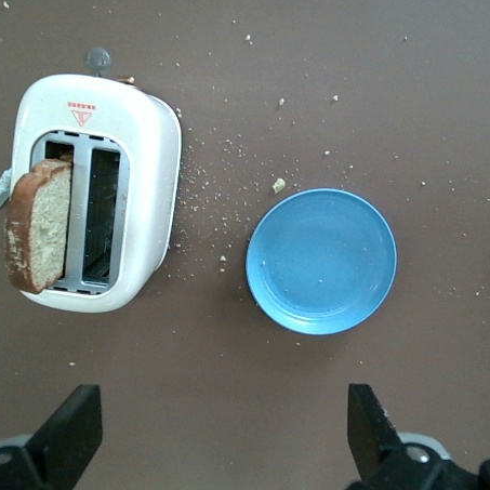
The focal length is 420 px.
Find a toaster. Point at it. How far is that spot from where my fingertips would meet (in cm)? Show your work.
Where the fingertips would meet: at (226, 393), depth ≈ 16.4 cm
Toaster: at (120, 132), depth ≈ 36.9 cm
Ahead = object depth - fingertip depth = 36.9 - 16.4 = 20.5 cm
Right of the fingertips ≈ -10.6 cm
Down from the fingertips ≈ -15.3 cm
Straight-line distance = sqrt(ahead^2 + right^2 + down^2) = sqrt(20.5^2 + (-10.6)^2 + (-15.3)^2) = 27.7 cm
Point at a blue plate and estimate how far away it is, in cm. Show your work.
Pixel: (321, 247)
Edge pixels: (247, 261), (396, 261)
Span in pixels = 396 - 247 = 149 px
Real span ≈ 19.7 cm
Depth = focal length * real span / span in pixels = 420 * 19.7 / 149 = 55.5 cm
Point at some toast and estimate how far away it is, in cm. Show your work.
Pixel: (40, 197)
Edge pixels: (30, 292), (42, 160)
Span in pixels = sqrt((42 - 30)^2 + (292 - 160)^2) = 133 px
Real span ≈ 10.8 cm
Depth = focal length * real span / span in pixels = 420 * 10.8 / 133 = 34.1 cm
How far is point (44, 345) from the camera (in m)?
0.577
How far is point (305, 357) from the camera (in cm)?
60.0
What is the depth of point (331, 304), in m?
0.577
